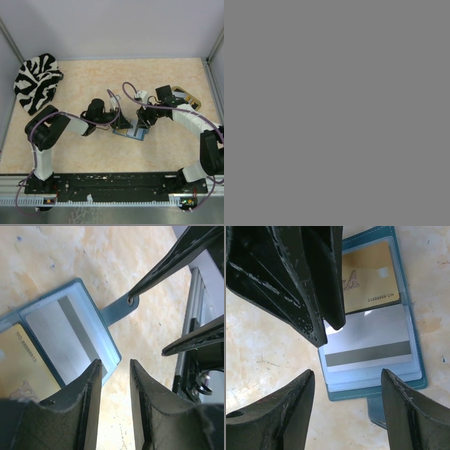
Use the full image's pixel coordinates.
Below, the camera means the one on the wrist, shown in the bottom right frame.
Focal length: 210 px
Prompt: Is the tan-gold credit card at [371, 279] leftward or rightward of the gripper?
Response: right

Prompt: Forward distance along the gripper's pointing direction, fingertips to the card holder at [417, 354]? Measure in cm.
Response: 4.4cm

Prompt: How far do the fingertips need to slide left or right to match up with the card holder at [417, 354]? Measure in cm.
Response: right by 6.6cm

